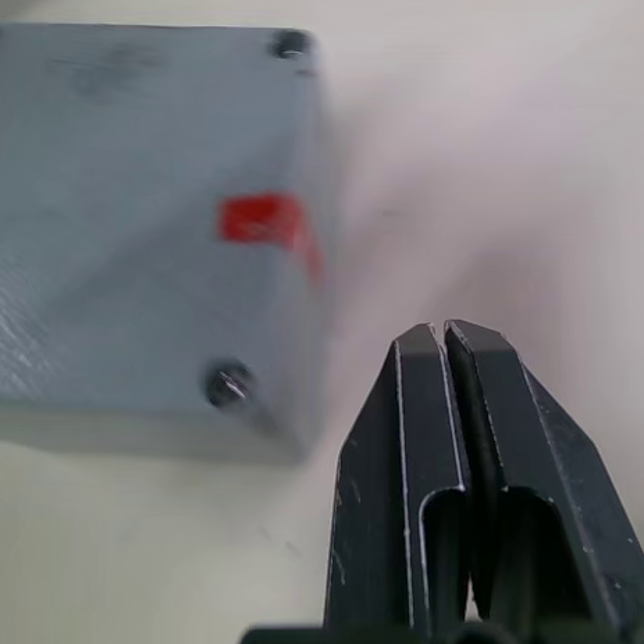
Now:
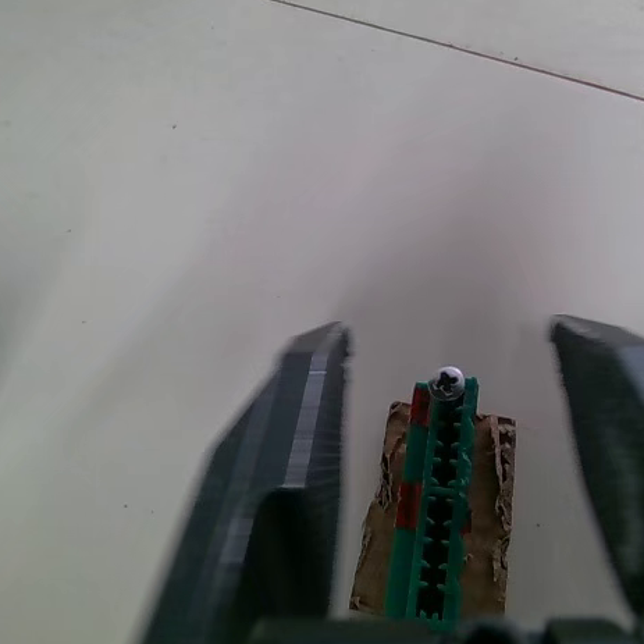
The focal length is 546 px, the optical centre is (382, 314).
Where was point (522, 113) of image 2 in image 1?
out of view
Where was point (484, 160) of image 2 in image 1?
out of view
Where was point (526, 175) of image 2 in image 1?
out of view
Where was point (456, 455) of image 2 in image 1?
moved
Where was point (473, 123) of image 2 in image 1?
out of view
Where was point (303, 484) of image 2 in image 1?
on the gripper
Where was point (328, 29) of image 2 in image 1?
out of view
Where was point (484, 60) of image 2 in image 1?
out of view
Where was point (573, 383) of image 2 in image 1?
on the gripper
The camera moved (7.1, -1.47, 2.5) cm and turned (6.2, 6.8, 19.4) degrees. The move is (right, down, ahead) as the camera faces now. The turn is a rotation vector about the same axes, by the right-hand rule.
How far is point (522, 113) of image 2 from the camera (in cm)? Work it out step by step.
Match in image 1: out of view, so can't triangulate
Depth by eye ≈ 15.2 cm
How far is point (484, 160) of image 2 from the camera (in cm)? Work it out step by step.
Match in image 1: out of view, so can't triangulate
Depth by eye ≈ 14.4 cm
